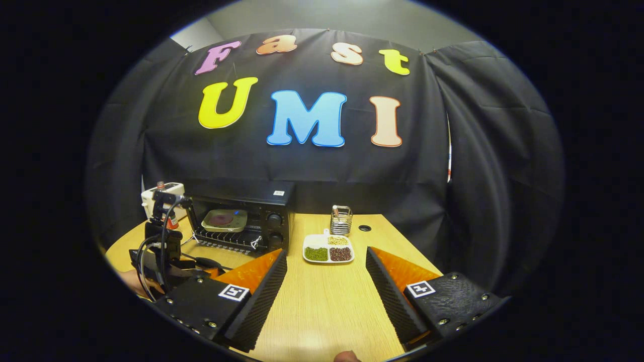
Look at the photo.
The surface at [363, 88] is how far from the surface at [423, 241]? [centimetres] -> 98.2
Guess how far the surface at [363, 88] is from the lens. [centimetres] -> 63.7
Estimate the camera's range to the surface at [423, 241]. [centimetres] -> 73.8
Tell me the distance between the camera and the surface at [242, 136]. [centimetres] -> 62.6
Give me the range from the camera to the surface at [250, 132]. [centimetres] -> 62.6
Between the surface at [327, 67] and the surface at [221, 231], which is further from where the shot was taken? -> surface at [327, 67]
